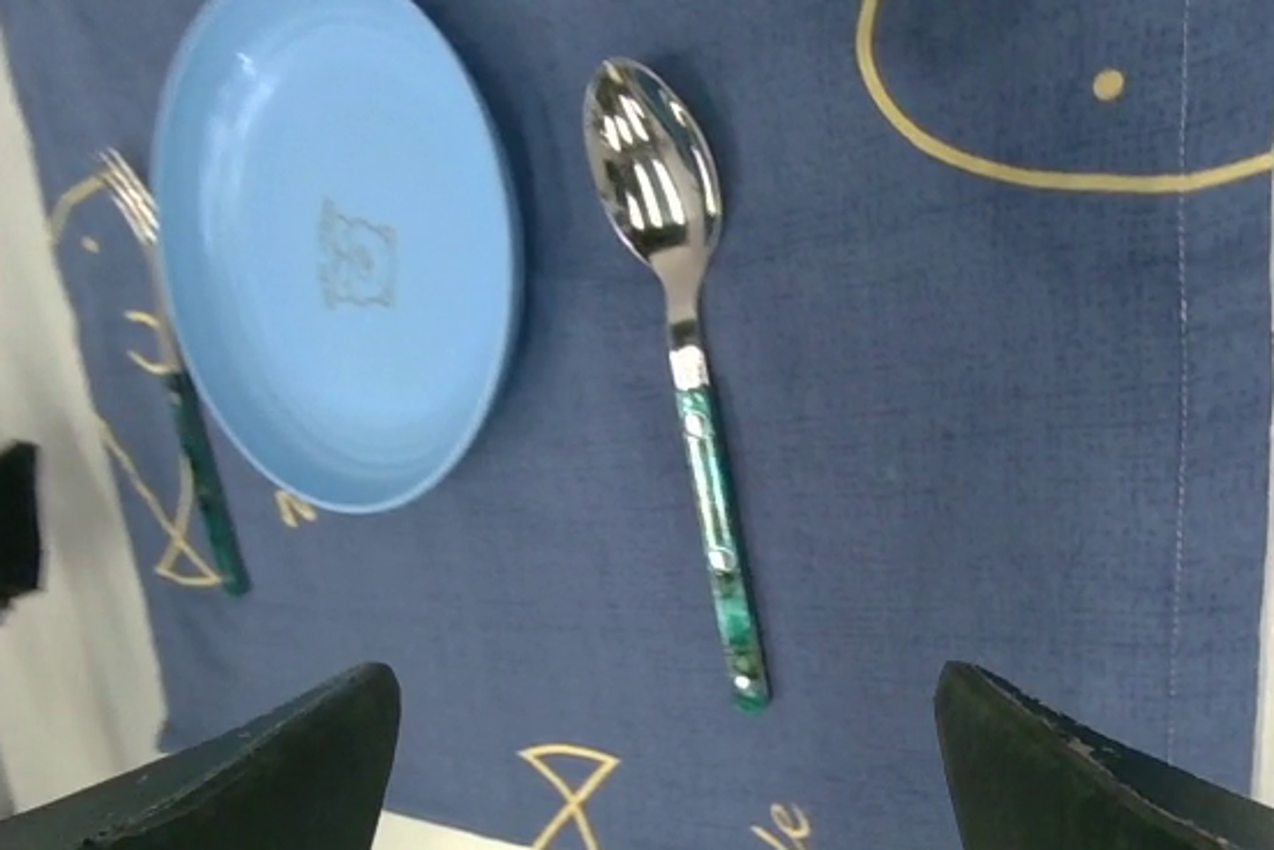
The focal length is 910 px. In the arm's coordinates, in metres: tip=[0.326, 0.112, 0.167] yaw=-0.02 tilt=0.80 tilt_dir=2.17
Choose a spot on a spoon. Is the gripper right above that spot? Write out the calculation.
Spoon: pixel (654, 174)
Spot straight below the gripper: (919, 524)
Error right in the image ≈ -0.081 m
Error up in the image ≈ 0.100 m
Image right, in the arm's axes = (cos(yaw), sin(yaw)) = (cos(-0.02), sin(-0.02)) = (1.000, -0.020)
Image up, in the arm's axes = (-sin(yaw), cos(yaw)) = (0.020, 1.000)
Move = error right × image right + error up × image up = -0.081 × (1.000, -0.020) + 0.100 × (0.020, 1.000) = (-0.079, 0.102) m
Goal = tip + move = (0.326, 0.112) + (-0.079, 0.102) = (0.247, 0.214) m
Distance to move = √((-0.079)² + 0.102²) = 0.129 m
Lined up (within 0.02 m)? 0.129 ≥ 0.02, so no
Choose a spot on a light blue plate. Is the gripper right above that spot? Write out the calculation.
Light blue plate: pixel (335, 202)
Spot straight below the gripper: (919, 524)
Error right in the image ≈ -0.242 m
Error up in the image ≈ 0.104 m
Image right, in the arm's axes = (cos(yaw), sin(yaw)) = (cos(-0.02), sin(-0.02)) = (1.000, -0.020)
Image up, in the arm's axes = (-sin(yaw), cos(yaw)) = (0.020, 1.000)
Move = error right × image right + error up × image up = -0.242 × (1.000, -0.020) + 0.104 × (0.020, 1.000) = (-0.240, 0.109) m
Goal = tip + move = (0.326, 0.112) + (-0.240, 0.109) = (0.086, 0.221) m
Distance to move = √((-0.240)² + 0.109²) = 0.264 m
Lined up (within 0.02 m)? 0.264 ≥ 0.02, so no
